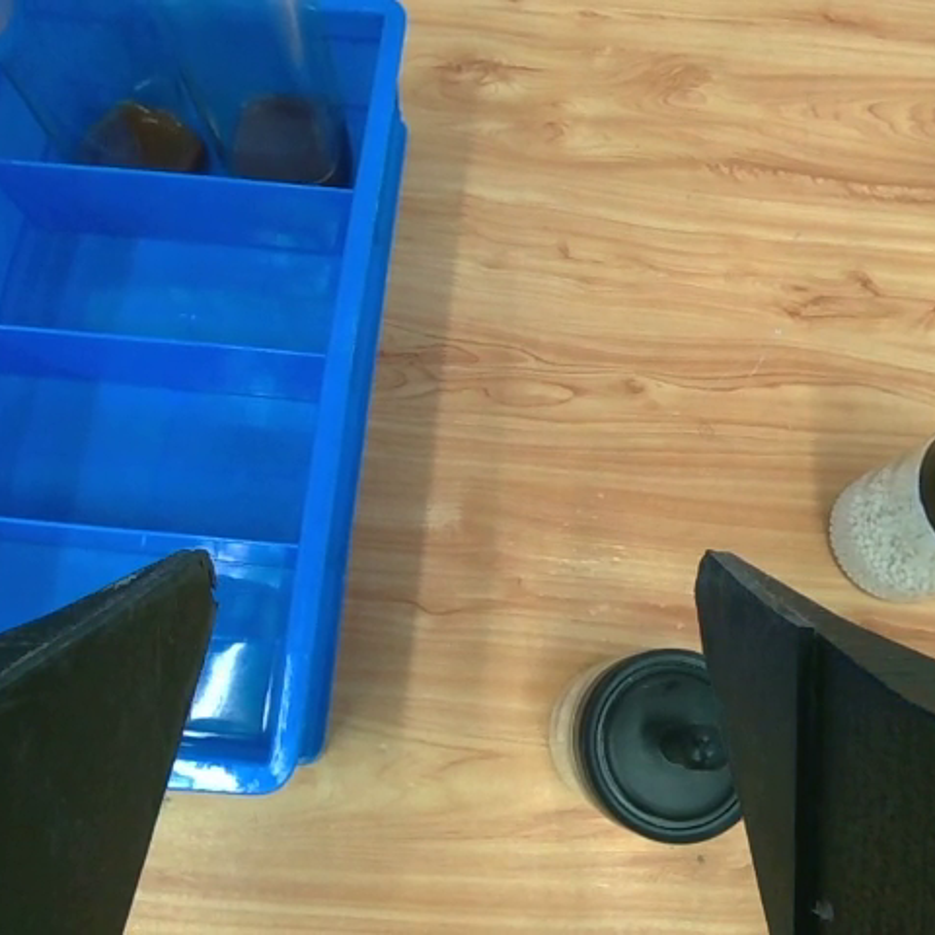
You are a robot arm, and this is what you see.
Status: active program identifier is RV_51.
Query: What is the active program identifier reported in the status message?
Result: RV_51
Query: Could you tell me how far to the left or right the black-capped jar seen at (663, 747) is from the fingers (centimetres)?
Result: 6.3 right
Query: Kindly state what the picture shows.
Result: The picture shows a wood-grain surface with a divided blue tray, a black-lidded container and a speckled whitish vessel, viewed between two dark gripper fingers.
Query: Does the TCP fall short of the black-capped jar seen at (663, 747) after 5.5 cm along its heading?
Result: no
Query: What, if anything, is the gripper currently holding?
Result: Nothing
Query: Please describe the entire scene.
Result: A blue plastic tray divided into compartments stands on the left of a wood-grain surface, with two clear containers holding something dark in its far compartment. A container with a round black lid and a speckled, whitish cup-like vessel are on the right. Two dark gripper fingers extend into view from the lower left and lower right.
